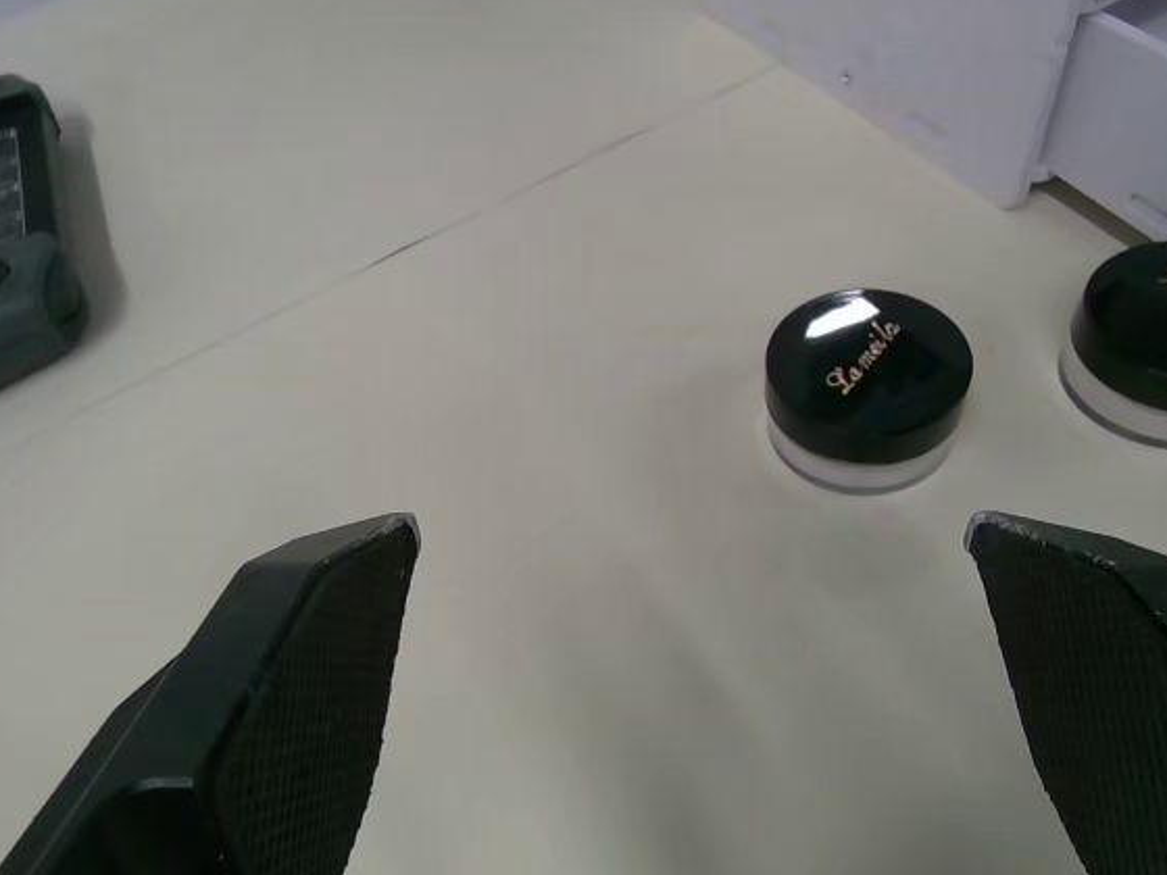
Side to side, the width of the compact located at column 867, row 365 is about 5.0 cm.
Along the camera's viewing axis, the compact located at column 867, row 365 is 21.3 cm out.
